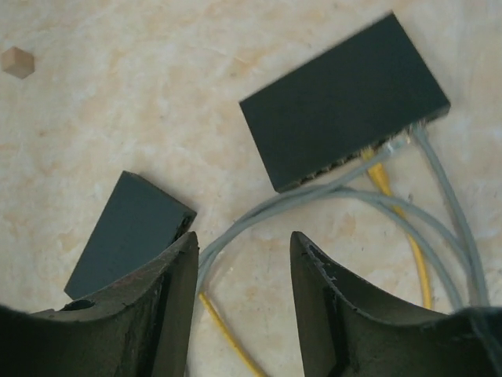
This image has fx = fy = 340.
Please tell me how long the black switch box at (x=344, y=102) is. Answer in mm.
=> Probably 156 millimetres.
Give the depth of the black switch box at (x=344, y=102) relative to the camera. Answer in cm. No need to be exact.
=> Maybe 30 centimetres.
